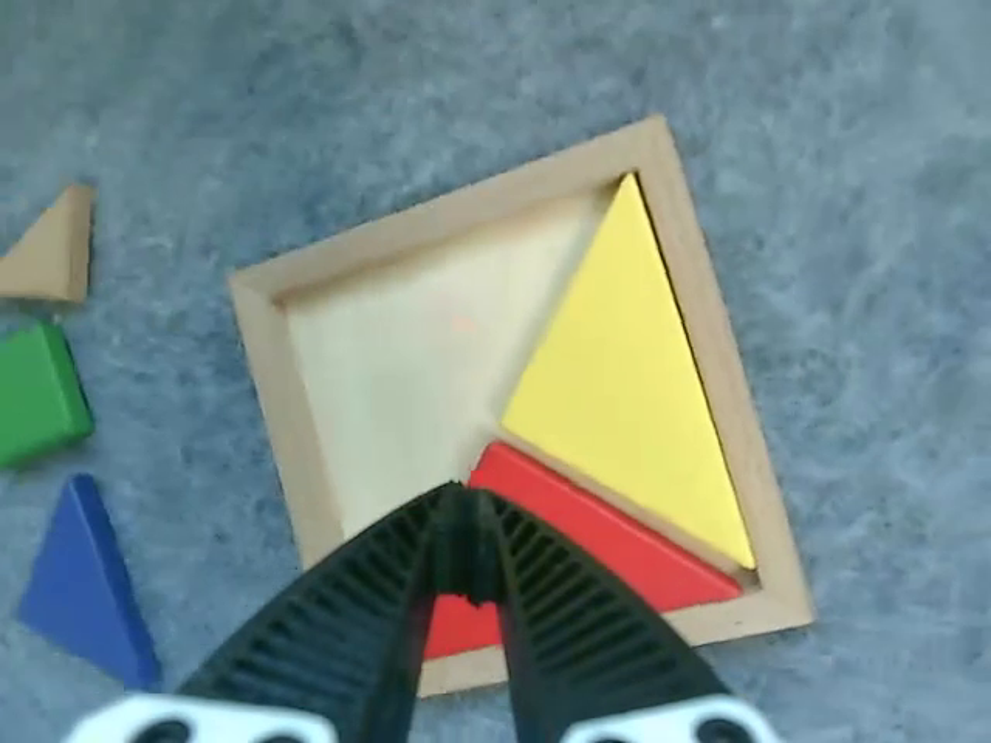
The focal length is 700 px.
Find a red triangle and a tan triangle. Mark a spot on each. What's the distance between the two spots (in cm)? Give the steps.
Red triangle: at (620, 536), depth ≈ 16.6 cm
Tan triangle: at (50, 251), depth ≈ 20.1 cm
Difference in the image plane ≈ 17.4 cm
Depth difference = 20.1 - 16.6 = 3.5 cm
Distance = √(difference in the image plane² + depth difference²) = √(17.4² + 3.5²) = 17.7 cm
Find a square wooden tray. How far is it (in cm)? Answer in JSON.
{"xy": [262, 290], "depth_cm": 18.9}
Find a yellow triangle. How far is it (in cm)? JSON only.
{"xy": [626, 386], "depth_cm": 16.6}
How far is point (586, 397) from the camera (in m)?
0.167
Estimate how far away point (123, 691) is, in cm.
20.5
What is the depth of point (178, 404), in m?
0.202
